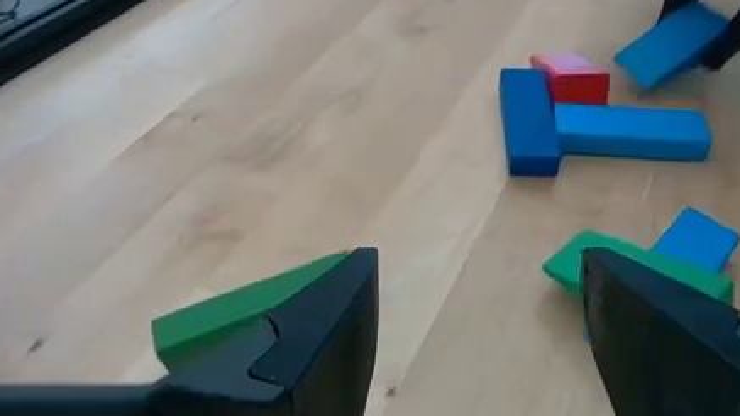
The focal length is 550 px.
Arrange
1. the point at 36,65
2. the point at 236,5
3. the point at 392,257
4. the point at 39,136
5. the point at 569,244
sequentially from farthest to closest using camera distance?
the point at 236,5
the point at 36,65
the point at 39,136
the point at 392,257
the point at 569,244

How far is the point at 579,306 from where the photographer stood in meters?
0.214

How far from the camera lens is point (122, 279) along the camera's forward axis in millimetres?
244

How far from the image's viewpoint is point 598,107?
0.272 meters

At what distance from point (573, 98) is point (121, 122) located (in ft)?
0.813

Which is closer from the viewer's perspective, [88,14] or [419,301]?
[419,301]

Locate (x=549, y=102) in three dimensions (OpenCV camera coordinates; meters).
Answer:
(0.094, -0.055, 0.278)

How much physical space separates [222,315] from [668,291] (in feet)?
0.512

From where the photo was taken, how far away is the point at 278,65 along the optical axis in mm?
343

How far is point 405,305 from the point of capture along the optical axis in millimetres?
222

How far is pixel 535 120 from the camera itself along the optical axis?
0.269 metres

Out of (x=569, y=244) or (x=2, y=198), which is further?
(x=2, y=198)

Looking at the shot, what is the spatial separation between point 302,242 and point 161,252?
62mm

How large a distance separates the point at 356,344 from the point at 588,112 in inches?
8.89

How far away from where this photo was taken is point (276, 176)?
27.7 centimetres

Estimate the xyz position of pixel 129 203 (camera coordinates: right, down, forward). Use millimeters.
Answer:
(-114, -2, 274)

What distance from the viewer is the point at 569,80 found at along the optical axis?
27.6 cm
